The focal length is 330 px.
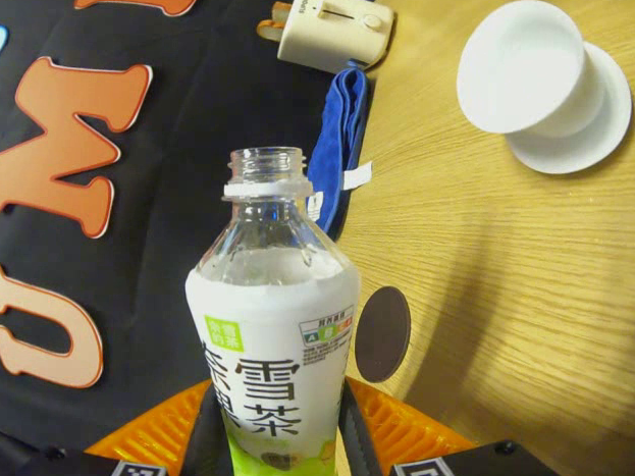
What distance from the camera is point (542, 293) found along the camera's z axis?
144 millimetres

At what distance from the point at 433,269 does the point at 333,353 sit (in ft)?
0.577

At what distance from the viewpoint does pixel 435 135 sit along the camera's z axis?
0.285m

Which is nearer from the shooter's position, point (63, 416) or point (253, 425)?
point (253, 425)

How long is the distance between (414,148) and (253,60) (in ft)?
1.433

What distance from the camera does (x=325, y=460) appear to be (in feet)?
0.379

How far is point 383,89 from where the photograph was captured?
1.422 feet

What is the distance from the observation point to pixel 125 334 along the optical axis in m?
0.539

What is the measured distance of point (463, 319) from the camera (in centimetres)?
20.0

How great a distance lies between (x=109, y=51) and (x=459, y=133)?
0.667m

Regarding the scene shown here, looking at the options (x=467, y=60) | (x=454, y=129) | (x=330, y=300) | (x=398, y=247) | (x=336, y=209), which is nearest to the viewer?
(x=330, y=300)

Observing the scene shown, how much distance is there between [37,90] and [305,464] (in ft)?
2.588

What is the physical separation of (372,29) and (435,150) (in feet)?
0.997

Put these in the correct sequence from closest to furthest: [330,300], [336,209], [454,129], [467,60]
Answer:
1. [330,300]
2. [467,60]
3. [454,129]
4. [336,209]

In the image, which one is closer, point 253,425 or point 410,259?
point 253,425

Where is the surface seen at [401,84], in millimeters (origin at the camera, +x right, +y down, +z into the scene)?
(117, -230, 380)

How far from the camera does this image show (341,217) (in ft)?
1.599

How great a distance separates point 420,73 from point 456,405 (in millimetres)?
377

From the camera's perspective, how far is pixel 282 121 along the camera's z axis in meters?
0.607

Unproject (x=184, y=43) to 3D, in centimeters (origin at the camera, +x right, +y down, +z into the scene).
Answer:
(-25.3, -45.7, 51.3)

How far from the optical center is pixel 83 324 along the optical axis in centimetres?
50.8

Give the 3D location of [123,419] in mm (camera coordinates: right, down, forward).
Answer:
(-430, 481, 542)

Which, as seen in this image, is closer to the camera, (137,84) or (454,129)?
(454,129)
